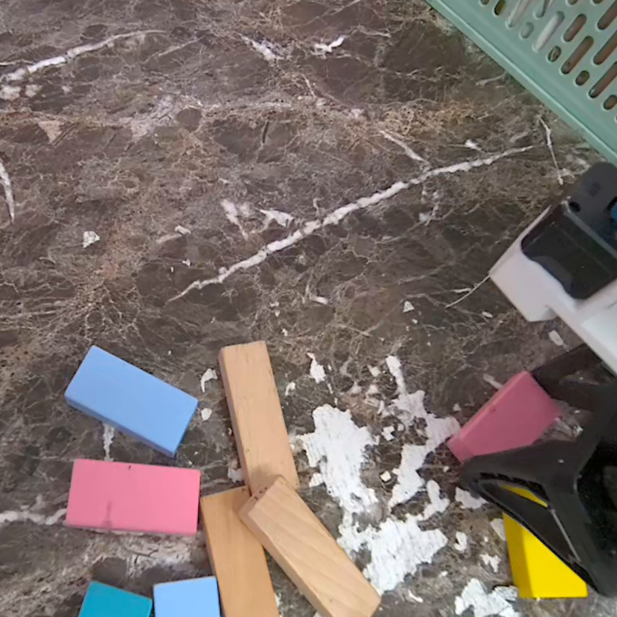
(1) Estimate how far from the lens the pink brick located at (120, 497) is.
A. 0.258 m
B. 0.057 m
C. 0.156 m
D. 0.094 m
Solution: A
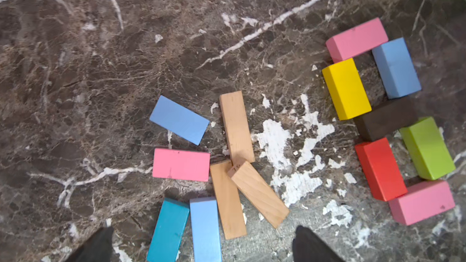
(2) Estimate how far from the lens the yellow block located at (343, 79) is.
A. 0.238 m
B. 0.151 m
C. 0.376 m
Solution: A
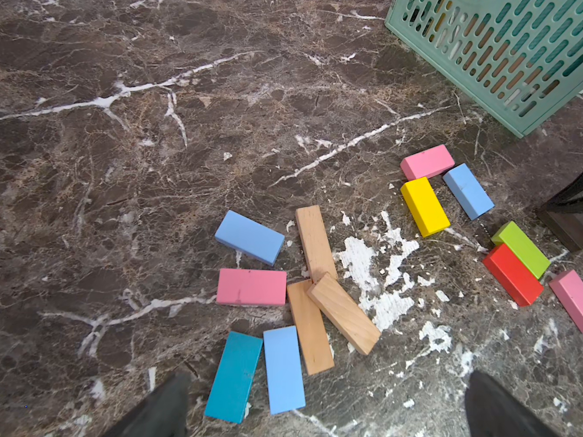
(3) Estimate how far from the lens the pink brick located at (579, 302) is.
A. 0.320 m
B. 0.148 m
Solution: A
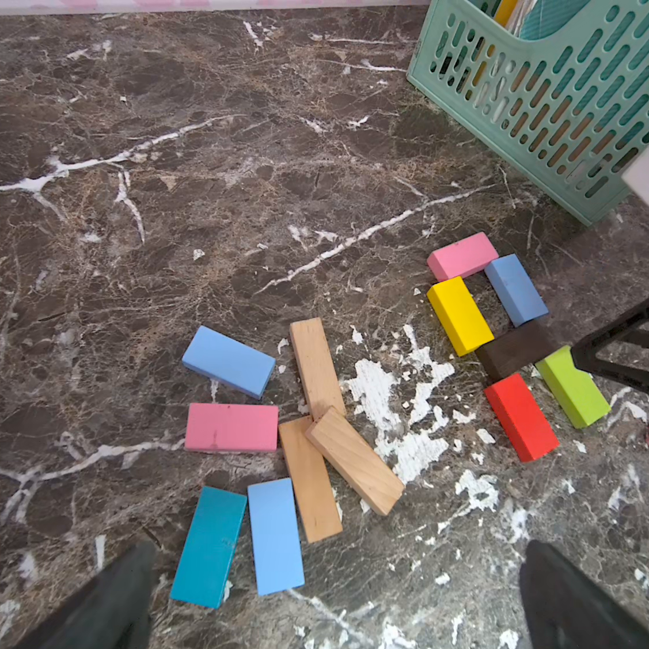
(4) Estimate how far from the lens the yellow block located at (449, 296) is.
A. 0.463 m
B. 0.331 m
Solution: B
